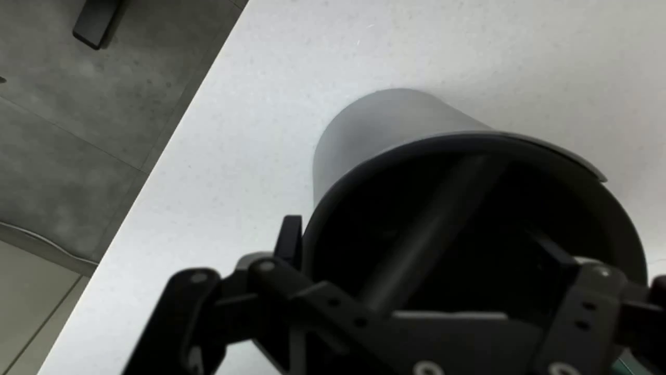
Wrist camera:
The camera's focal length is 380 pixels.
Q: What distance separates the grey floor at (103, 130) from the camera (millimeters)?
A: Depth: 1219 millimeters.
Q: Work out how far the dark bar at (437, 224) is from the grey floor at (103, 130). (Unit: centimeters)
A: The distance is about 130.6 centimeters.
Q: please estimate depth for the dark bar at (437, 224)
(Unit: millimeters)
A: The camera is 202 millimeters from the dark bar at (437, 224).
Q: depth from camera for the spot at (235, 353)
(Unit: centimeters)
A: I'd say 44.2 centimeters.
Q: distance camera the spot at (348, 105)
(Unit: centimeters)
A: The spot at (348, 105) sits about 33.1 centimeters away.
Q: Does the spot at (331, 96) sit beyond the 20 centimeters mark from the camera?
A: Yep
